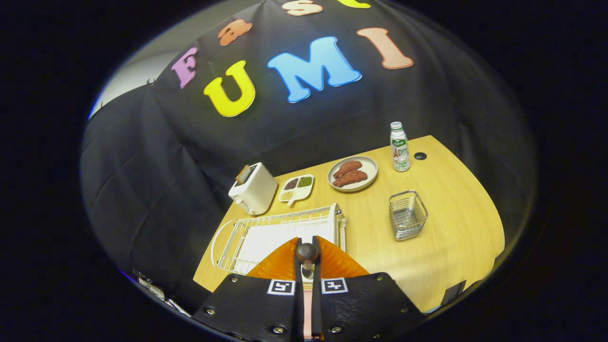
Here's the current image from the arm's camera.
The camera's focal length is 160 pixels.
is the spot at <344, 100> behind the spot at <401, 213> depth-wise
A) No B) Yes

B) Yes

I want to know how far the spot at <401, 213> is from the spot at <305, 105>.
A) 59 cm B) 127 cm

A) 59 cm

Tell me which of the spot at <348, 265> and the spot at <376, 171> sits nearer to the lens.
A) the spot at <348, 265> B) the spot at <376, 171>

A) the spot at <348, 265>

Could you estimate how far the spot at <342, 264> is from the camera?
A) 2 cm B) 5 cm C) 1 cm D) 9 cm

D) 9 cm

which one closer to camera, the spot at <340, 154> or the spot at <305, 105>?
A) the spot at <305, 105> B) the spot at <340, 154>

A) the spot at <305, 105>

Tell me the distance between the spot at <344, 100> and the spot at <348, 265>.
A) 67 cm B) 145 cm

A) 67 cm

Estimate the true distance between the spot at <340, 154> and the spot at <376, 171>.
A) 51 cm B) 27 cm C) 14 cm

B) 27 cm

